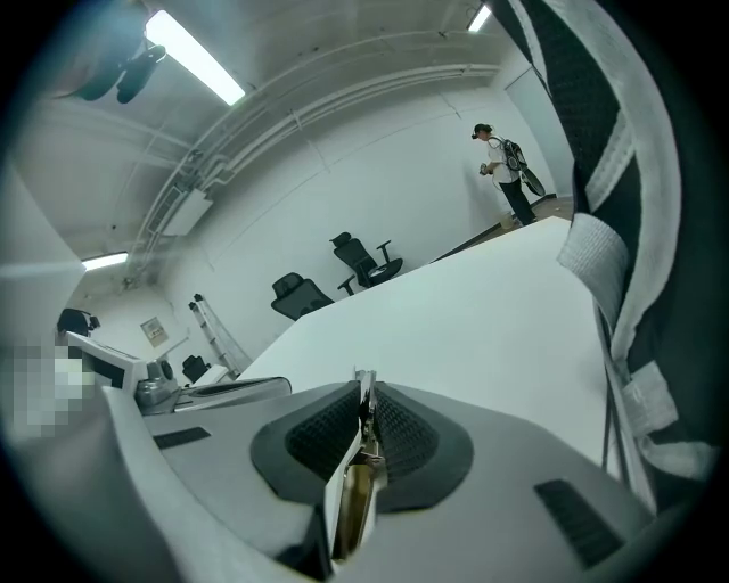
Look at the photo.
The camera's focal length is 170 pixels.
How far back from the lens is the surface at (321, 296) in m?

1.77

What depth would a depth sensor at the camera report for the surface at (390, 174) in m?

2.18

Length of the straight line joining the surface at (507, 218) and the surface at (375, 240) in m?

2.25

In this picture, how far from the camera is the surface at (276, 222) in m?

2.26

